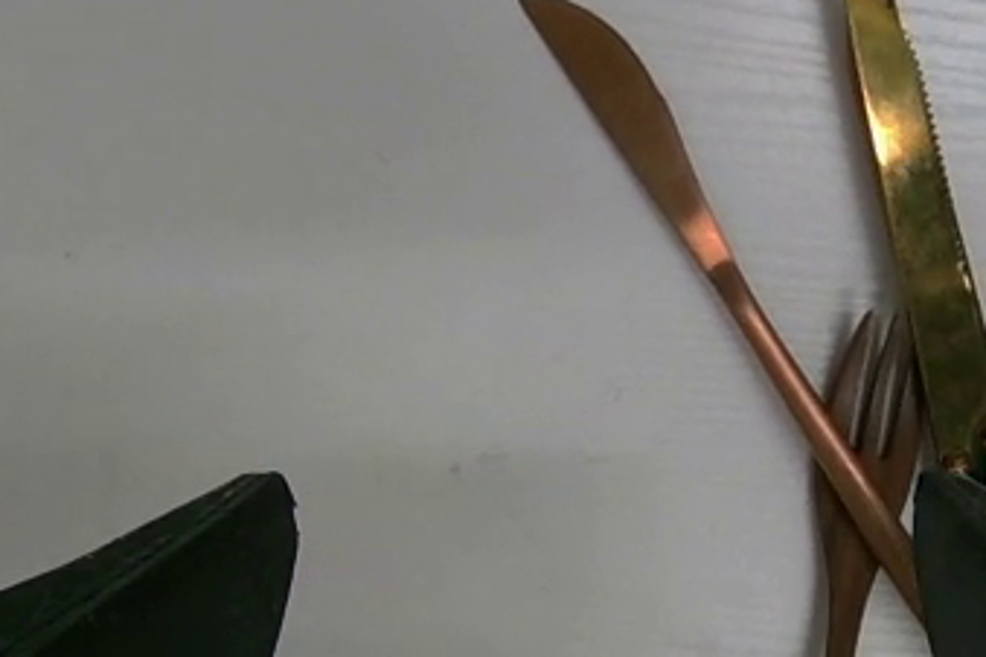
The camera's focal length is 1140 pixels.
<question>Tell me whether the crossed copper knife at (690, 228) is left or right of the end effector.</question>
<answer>right</answer>
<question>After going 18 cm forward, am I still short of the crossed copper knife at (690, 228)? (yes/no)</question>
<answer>no</answer>
